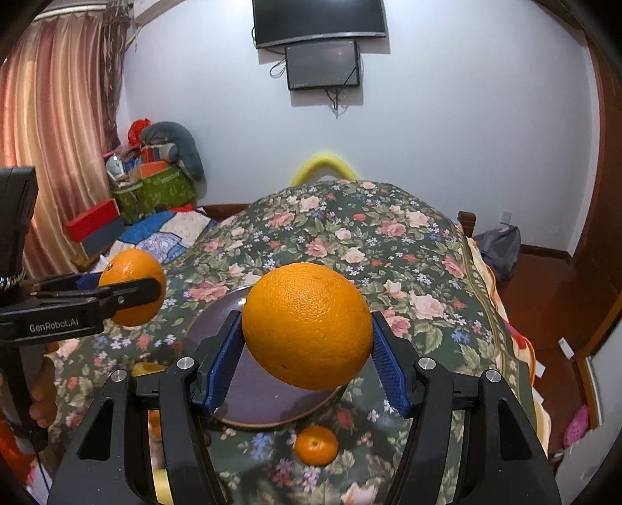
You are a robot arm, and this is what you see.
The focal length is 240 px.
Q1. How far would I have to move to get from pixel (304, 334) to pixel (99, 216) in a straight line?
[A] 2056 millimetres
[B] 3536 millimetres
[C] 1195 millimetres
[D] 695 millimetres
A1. C

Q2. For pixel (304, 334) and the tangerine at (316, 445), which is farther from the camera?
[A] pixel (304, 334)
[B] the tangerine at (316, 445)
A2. B

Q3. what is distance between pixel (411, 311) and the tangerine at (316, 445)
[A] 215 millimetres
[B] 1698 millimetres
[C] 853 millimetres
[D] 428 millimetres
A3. A

